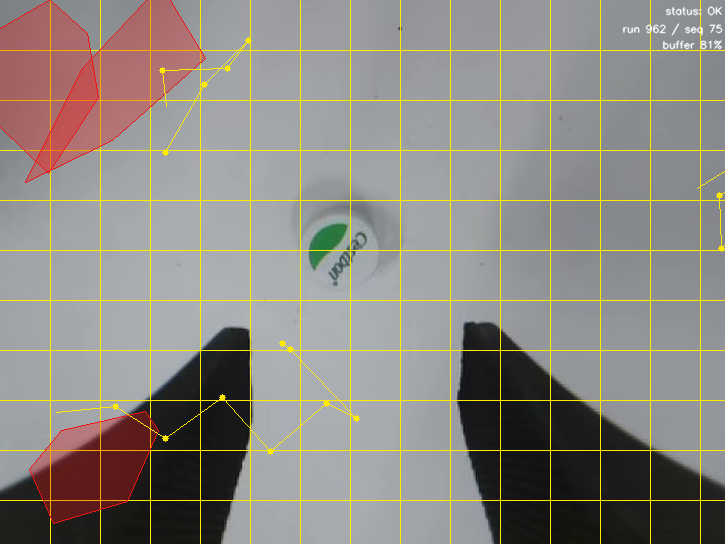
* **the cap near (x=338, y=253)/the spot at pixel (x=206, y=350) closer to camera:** spot at pixel (x=206, y=350)
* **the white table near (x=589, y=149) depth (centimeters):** 20.4
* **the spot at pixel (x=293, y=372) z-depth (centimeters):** 22.5
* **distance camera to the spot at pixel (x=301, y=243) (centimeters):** 20.0
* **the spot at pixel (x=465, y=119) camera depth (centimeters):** 20.0
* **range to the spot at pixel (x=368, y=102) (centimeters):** 19.8
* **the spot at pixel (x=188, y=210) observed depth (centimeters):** 20.6
